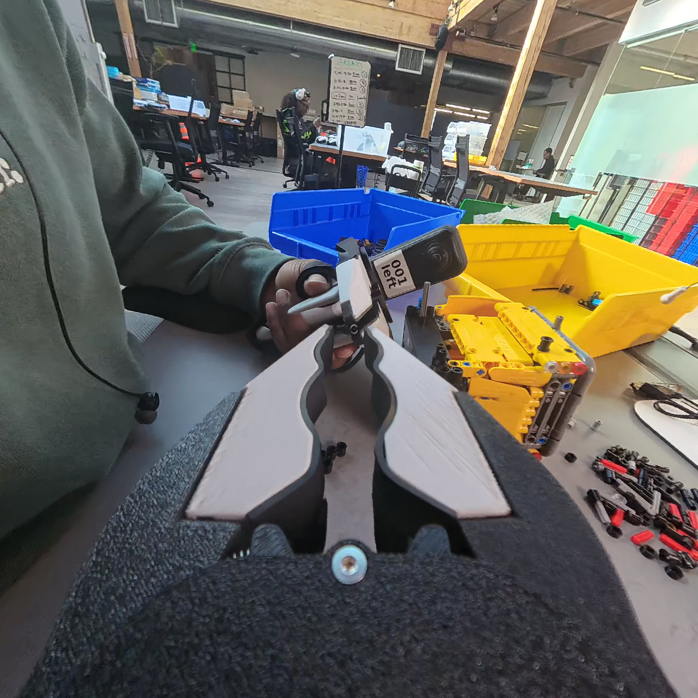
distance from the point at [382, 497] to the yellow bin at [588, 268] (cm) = 63.4
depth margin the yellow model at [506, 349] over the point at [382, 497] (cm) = 13.6
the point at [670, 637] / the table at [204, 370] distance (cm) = 34.7
